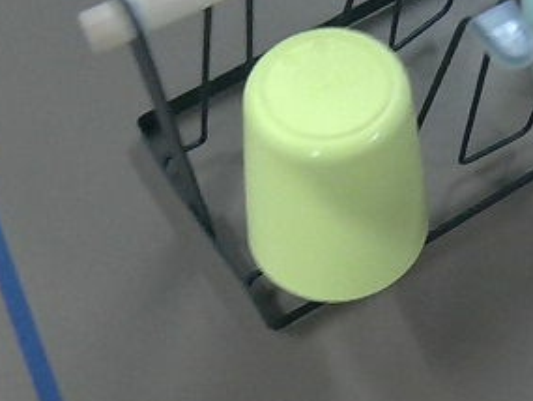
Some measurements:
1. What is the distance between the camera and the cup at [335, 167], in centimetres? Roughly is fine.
31 centimetres or so.
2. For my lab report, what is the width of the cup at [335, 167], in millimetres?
About 67 millimetres, judging by the image.
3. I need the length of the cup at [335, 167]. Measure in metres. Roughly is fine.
Around 0.11 metres long.
